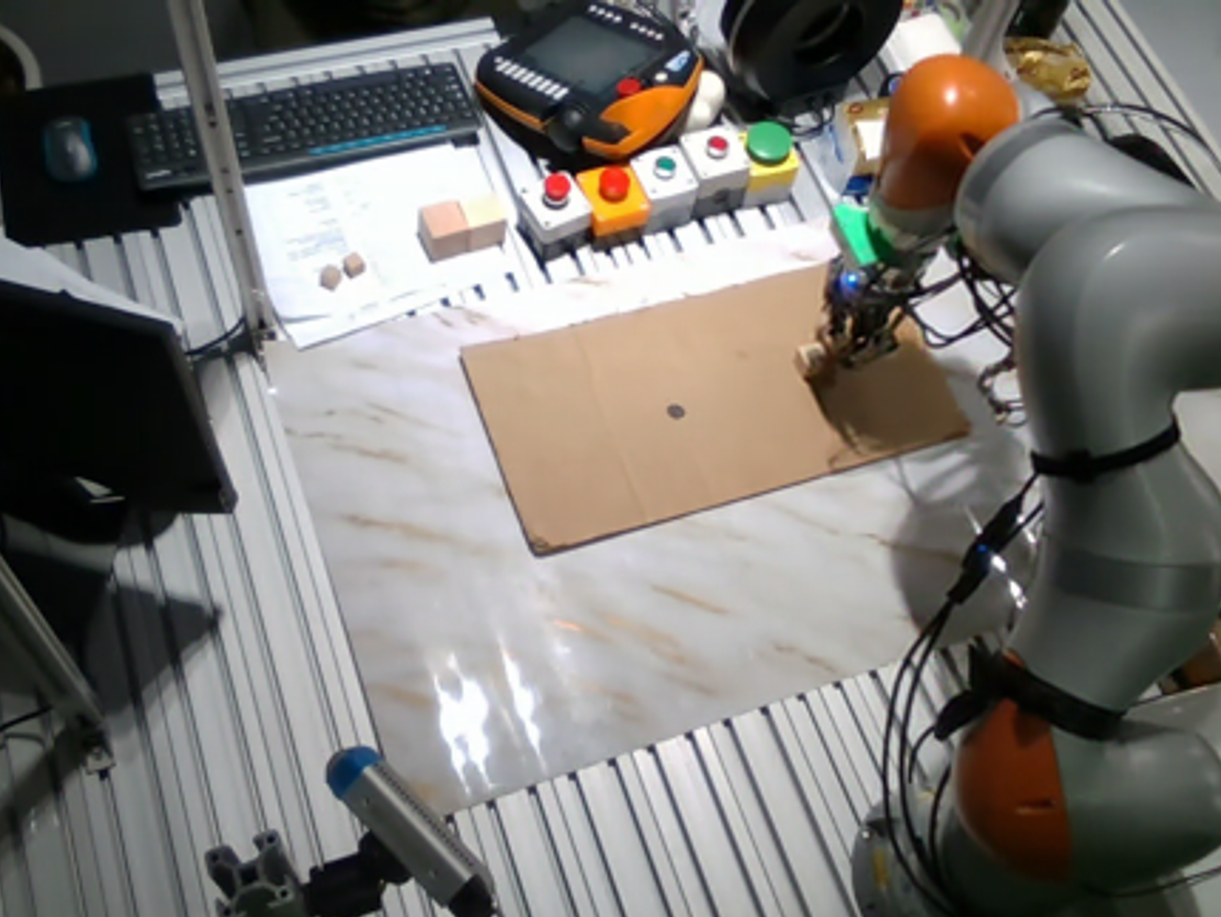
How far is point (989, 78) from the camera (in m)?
1.207
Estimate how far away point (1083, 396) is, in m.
0.896
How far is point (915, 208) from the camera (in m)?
1.279
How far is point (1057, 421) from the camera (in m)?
0.921
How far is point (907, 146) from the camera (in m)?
1.220
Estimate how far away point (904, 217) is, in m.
1.301
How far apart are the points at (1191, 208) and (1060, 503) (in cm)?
22.7
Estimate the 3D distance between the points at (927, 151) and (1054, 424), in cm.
39.3
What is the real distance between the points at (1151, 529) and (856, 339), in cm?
64.8
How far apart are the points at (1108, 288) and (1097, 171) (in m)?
0.192
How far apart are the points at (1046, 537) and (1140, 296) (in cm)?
20.1
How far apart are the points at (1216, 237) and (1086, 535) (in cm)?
22.4
